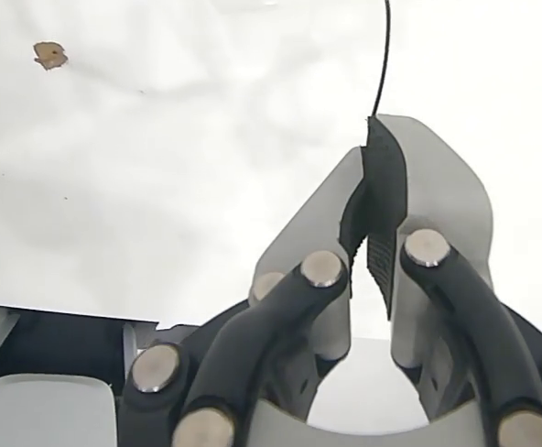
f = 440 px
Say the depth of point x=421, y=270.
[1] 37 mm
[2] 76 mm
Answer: 2
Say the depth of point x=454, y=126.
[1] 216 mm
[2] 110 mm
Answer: 1
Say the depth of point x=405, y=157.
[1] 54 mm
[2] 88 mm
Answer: 2
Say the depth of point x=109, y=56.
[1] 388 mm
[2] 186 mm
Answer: 2
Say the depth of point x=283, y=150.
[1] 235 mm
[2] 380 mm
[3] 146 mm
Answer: 1
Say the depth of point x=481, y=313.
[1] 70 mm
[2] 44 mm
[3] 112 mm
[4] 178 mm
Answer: 1
